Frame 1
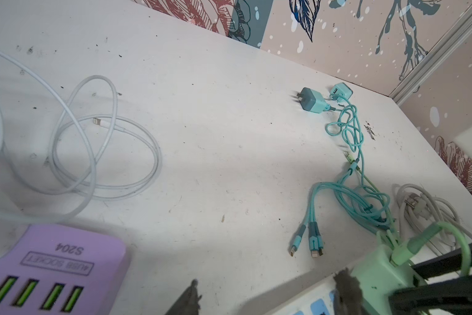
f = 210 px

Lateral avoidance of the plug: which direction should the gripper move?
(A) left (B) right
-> (A) left
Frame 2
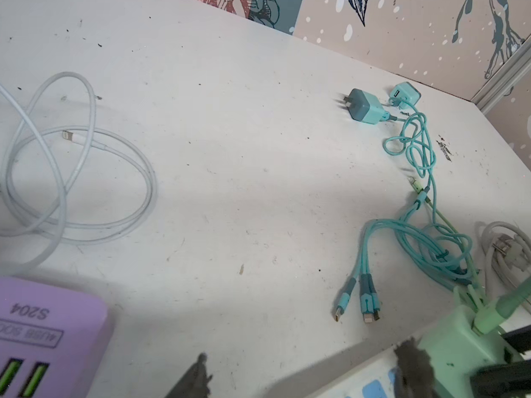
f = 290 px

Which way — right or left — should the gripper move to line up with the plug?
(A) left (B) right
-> (B) right
